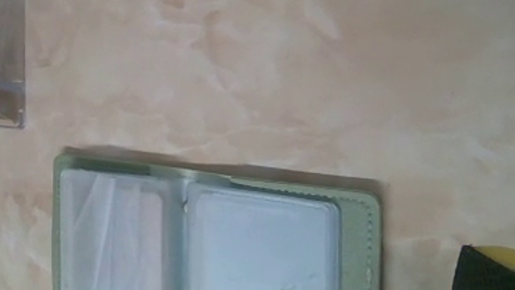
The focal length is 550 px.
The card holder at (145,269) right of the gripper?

no

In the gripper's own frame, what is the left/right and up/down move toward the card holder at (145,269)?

1.8 centimeters to the left, 11.0 centimeters down

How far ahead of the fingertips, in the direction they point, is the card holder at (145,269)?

10.7 centimeters

